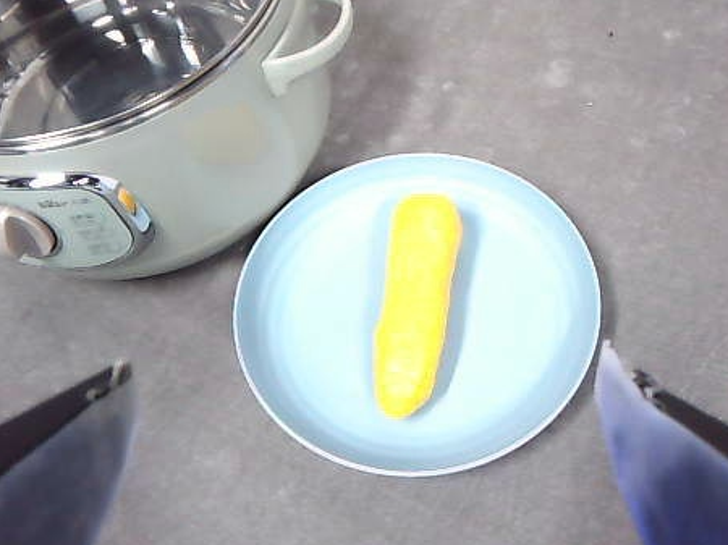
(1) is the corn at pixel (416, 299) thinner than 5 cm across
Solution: yes
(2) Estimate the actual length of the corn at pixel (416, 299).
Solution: 125 mm
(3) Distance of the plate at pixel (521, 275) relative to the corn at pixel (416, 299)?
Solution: 71 mm
